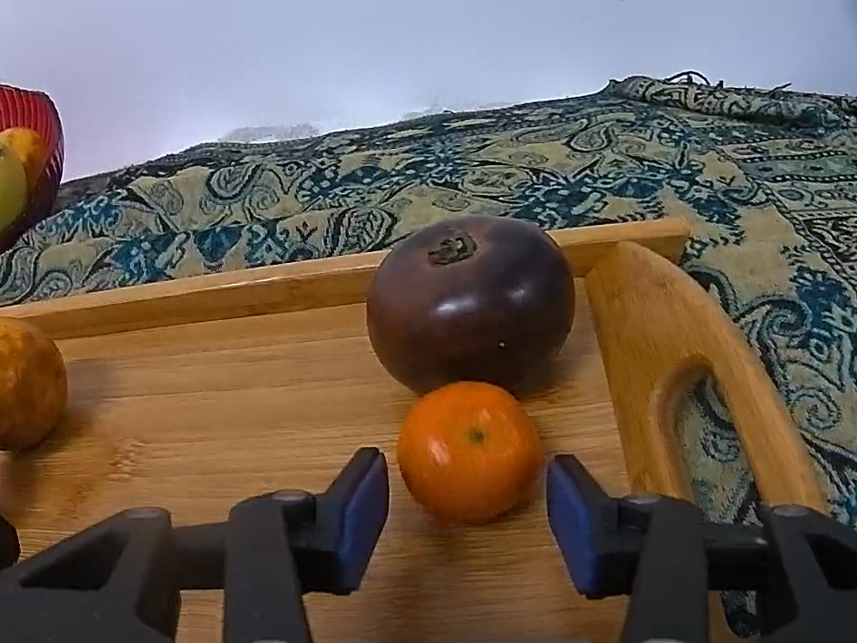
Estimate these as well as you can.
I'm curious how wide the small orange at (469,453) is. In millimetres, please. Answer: 37 mm
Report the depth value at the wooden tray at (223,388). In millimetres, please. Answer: 236 mm
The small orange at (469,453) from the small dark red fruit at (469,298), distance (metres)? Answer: 0.046 m
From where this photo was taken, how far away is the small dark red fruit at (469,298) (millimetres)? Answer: 193 mm
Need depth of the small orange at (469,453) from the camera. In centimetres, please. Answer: 16.9 cm
